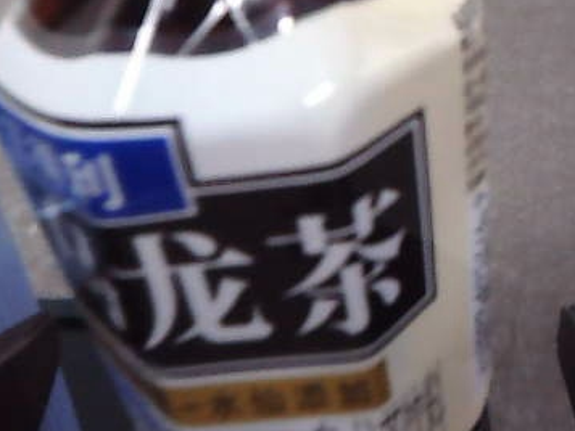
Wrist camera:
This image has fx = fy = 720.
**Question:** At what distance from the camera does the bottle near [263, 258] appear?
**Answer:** 7.7cm

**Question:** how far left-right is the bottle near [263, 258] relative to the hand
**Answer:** 0.6cm left

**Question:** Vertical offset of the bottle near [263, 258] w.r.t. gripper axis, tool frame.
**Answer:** 3.4cm up

